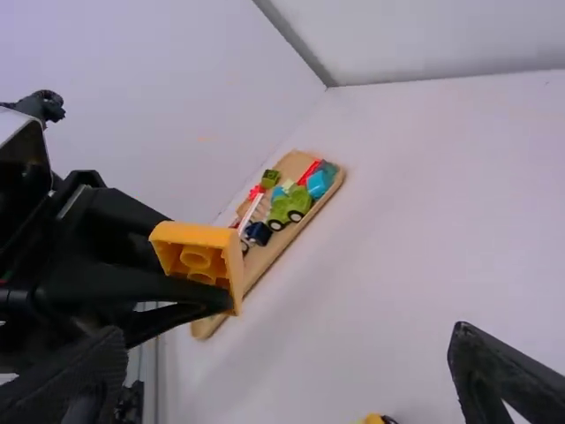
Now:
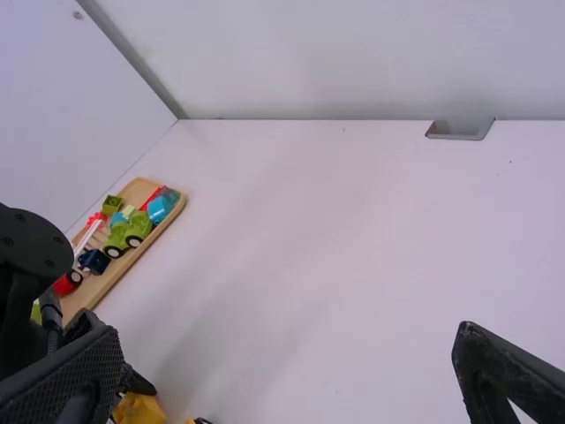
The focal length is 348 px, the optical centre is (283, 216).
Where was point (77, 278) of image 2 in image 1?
[244, 248]
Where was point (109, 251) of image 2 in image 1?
[272, 224]
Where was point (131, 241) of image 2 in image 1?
[292, 216]
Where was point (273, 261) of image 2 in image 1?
[458, 247]
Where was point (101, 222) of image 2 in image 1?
[262, 195]
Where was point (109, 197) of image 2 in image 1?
[266, 171]
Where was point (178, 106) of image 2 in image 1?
[327, 73]
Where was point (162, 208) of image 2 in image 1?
[321, 183]
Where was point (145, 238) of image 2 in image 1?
[306, 213]
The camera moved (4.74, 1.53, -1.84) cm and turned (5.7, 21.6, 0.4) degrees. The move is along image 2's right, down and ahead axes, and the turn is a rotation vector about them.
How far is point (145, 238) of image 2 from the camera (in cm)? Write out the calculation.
Same point in image 1: (306, 213)
Lens distortion: small
With the camera's turn undone = (306, 213) rotated by (-5.7, -21.6, -0.4) degrees = (171, 249)
Parallax in x = 171 − 145 = 26 px
Pixels from centre = 171 − 283 = -112 px
Depth = (focal length × move right − pixels from centre × move ahead) ÷ parallax = (348 × 4.74 − (-112) × (-1.84)) ÷ 26 = (1649.52 − 206.08) ÷ 26 = 1443.44 ÷ 26 = 55.5 cm
